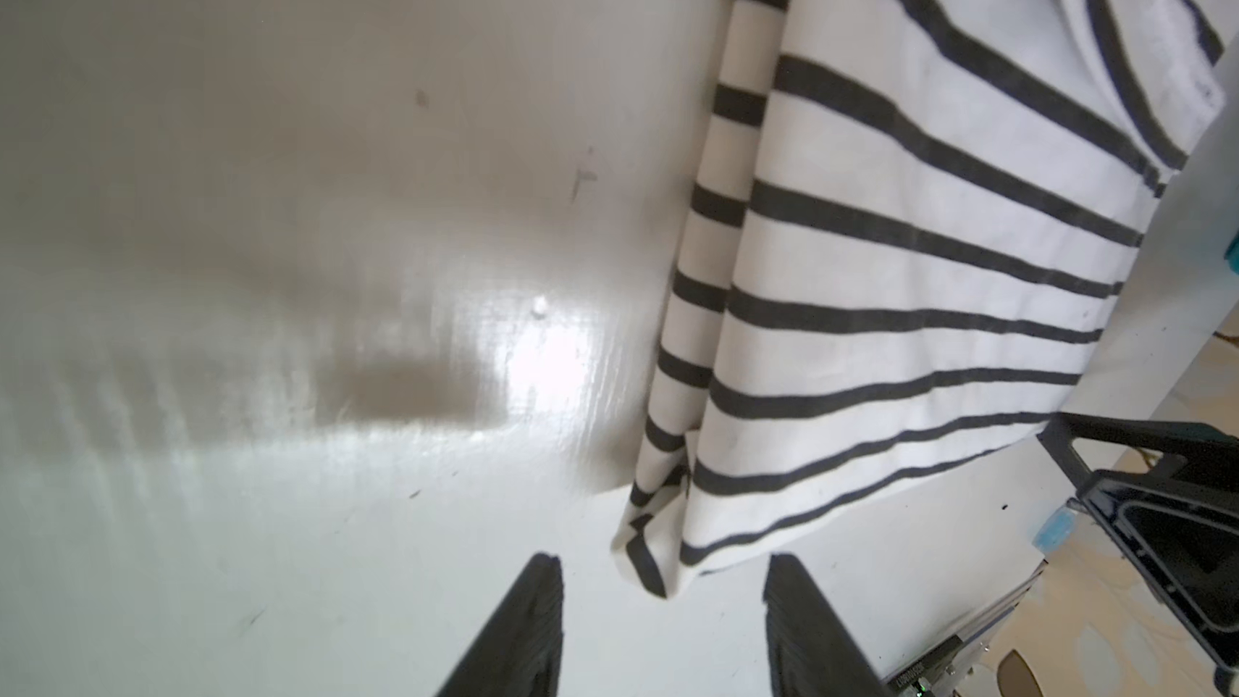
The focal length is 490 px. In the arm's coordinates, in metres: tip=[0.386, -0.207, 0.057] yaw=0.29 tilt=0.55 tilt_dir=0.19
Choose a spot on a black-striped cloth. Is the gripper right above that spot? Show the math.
Black-striped cloth: pixel (979, 30)
Spot straight below the gripper: (584, 443)
Offset right in the image ≈ 0.079 m
Offset up in the image ≈ 0.087 m
Image right, in the arm's axes = (cos(yaw), sin(yaw)) = (cos(0.29), sin(0.29)) = (0.958, 0.286)
Image up, in the arm's axes = (-sin(yaw), cos(yaw)) = (-0.286, 0.958)
Move = offset right × image right + offset up × image up = 0.079 × (0.958, 0.286) + 0.087 × (-0.286, 0.958) = (0.051, 0.106) m
New position = tip + move = (0.386, -0.207) + (0.051, 0.106) = (0.437, -0.101) m
Distance to move = √(0.051² + 0.106²) = 0.118 m
Lined up (within 0.02 m)? 0.118 ≥ 0.02, so no
